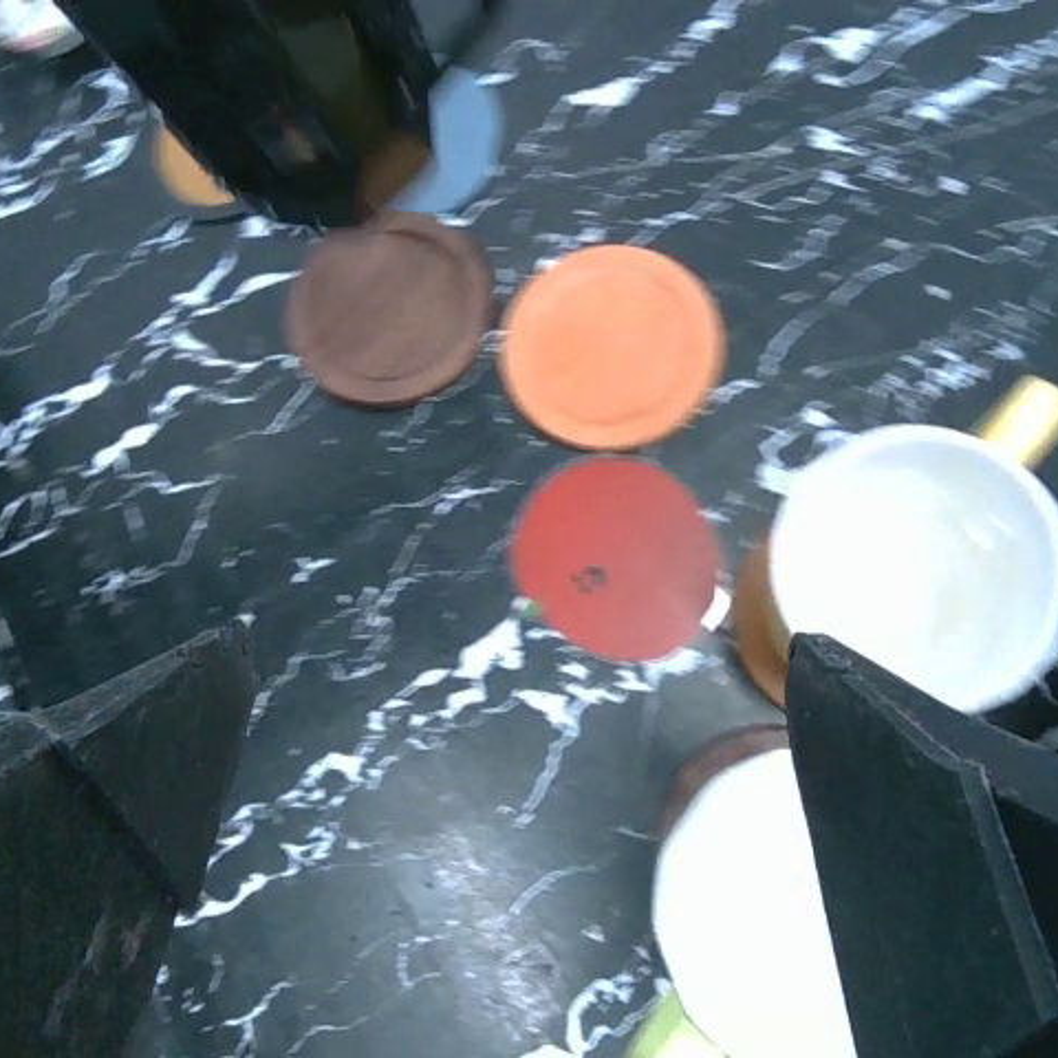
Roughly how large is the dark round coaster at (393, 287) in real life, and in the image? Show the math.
Real size ≈ 8.7 cm
Opposite edges: (348, 399), (432, 219)
Size in the image = √((432 - 348)² + (399 - 219)²) = 199 px
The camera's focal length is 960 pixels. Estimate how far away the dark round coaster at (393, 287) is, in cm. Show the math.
Depth = focal length · real size / size in the image = 960 · 8.7 / 199 = 42.0 cm
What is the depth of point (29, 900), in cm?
8.6
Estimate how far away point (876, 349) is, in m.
0.39
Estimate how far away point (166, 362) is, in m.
0.42
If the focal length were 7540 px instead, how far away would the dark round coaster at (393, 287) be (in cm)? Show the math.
Depth = focal length · real size / size in the image = 7540 · 8.7 / 199 = 329.6 cm
